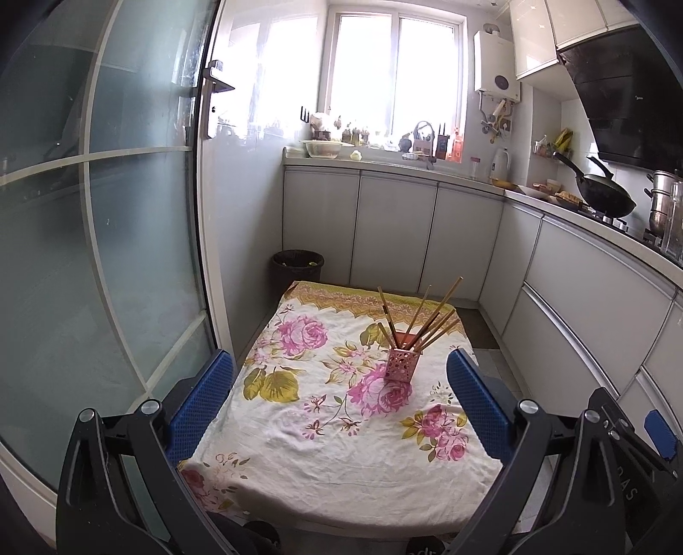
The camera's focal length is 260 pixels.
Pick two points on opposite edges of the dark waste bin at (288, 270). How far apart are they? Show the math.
Physical size ≈ 27.7 cm
Edge pixels: (272, 276), (323, 257)
Size in the image = sqrt((323 - 272)^2 + (276 - 257)^2) = 54 px
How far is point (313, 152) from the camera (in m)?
1.415
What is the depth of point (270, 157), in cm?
109.0
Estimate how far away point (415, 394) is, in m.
0.559
